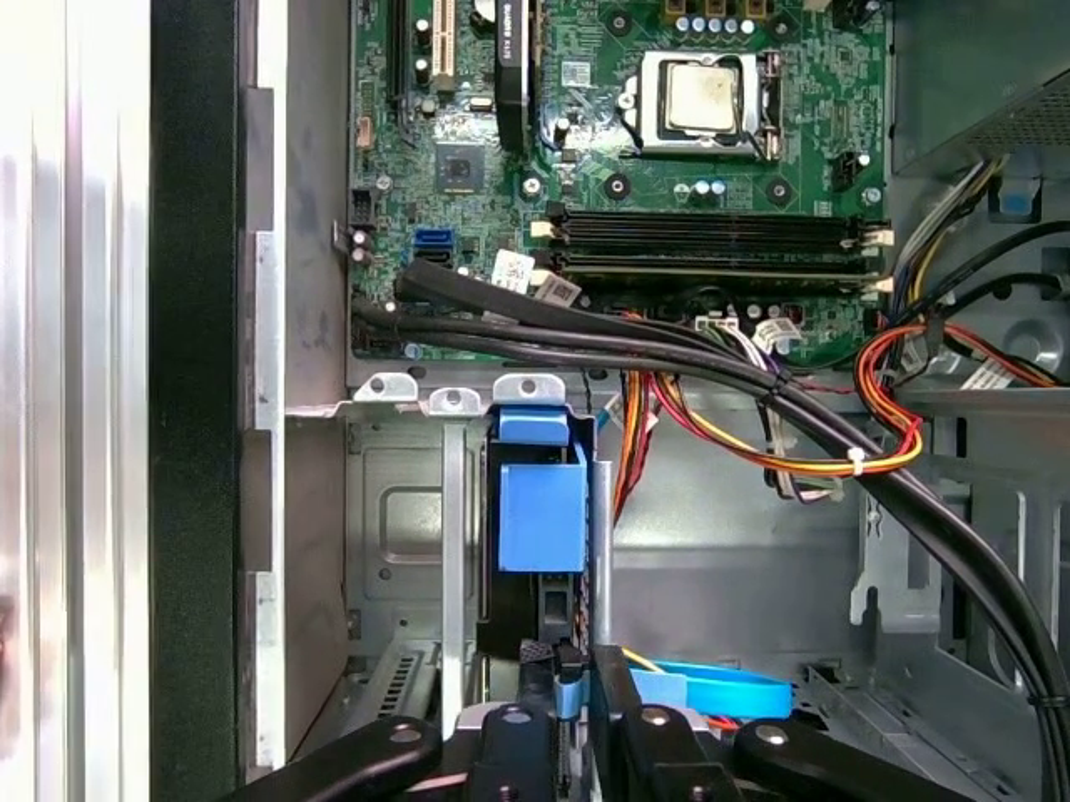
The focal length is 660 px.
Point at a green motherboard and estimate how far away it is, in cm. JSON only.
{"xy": [432, 166], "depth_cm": 29.7}
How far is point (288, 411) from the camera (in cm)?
15.3
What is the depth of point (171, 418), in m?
0.14
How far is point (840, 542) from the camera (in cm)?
32.2
